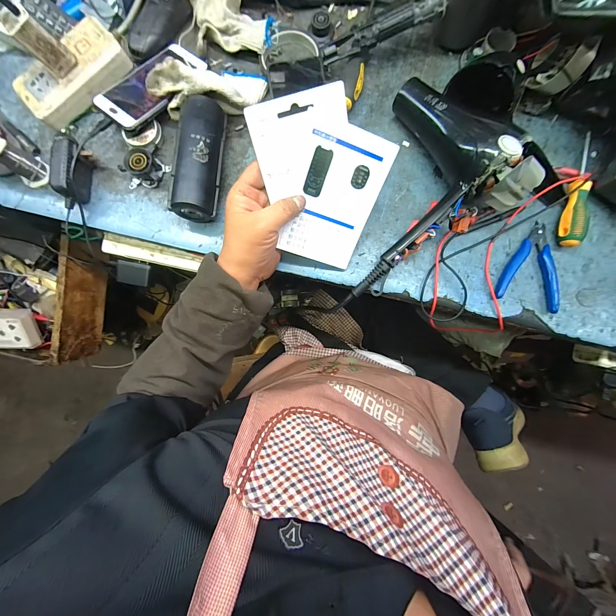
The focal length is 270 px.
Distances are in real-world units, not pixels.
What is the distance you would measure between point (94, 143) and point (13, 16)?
12.8cm

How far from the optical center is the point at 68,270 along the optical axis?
47.9cm

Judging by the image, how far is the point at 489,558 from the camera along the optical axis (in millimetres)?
223

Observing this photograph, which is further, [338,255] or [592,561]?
[592,561]

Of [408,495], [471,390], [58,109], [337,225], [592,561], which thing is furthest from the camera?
[592,561]

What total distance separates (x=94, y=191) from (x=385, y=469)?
19.55 inches

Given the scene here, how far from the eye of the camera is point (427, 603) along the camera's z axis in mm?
168

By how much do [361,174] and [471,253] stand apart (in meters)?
0.191

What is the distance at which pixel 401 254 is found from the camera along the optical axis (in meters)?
0.346

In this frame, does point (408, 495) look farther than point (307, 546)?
Yes

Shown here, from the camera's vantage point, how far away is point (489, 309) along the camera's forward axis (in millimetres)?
355

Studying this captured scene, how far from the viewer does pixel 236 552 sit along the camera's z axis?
137 millimetres

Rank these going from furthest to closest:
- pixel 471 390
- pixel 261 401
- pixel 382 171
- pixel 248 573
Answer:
pixel 471 390 > pixel 382 171 > pixel 261 401 > pixel 248 573

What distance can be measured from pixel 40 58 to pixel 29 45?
1.4cm

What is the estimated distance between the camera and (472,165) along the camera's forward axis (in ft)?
1.030

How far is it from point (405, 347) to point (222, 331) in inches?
14.98

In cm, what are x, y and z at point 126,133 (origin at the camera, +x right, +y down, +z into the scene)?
(-24.6, -23.6, 36.4)

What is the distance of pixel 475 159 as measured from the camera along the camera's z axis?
31.0 centimetres

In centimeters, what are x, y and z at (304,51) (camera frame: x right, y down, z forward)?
(-0.5, -38.4, 40.5)

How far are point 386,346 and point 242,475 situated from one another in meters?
0.439

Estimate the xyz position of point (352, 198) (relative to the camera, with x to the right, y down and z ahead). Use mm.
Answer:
(53, -131, 321)

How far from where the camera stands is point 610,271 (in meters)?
0.361

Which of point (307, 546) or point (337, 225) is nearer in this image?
point (307, 546)
